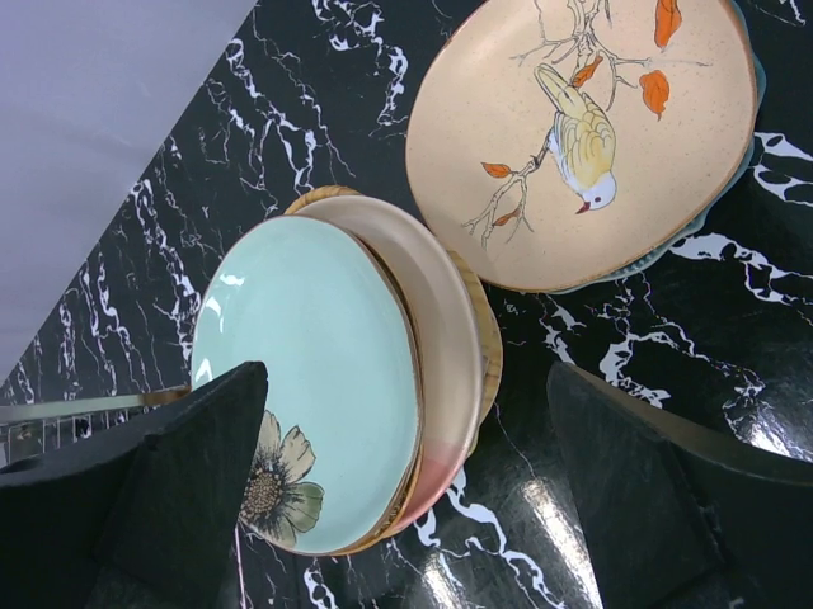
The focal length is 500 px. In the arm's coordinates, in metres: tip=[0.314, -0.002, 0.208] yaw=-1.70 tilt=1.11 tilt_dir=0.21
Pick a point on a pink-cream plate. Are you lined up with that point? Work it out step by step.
Pink-cream plate: at (451, 331)
Spot straight below the gripper: (586, 373)
Gap right in the image ≈ -0.042 m
Gap up in the image ≈ 0.023 m
Image right, in the arm's axes = (cos(yaw), sin(yaw)) = (cos(-1.70), sin(-1.70)) = (-0.129, -0.992)
Image up, in the arm's axes = (-sin(yaw), cos(yaw)) = (0.992, -0.129)
Move = gap right · image right + gap up · image up = -0.042 · (-0.129, -0.992) + 0.023 · (0.992, -0.129) = (0.028, 0.039) m
Target = tip + move = (0.314, -0.002) + (0.028, 0.039) = (0.342, 0.037) m
Distance to move = √(0.028² + 0.039²) = 0.048 m
Lined up (within 0.02 m)? 0.048 ≥ 0.02, so no
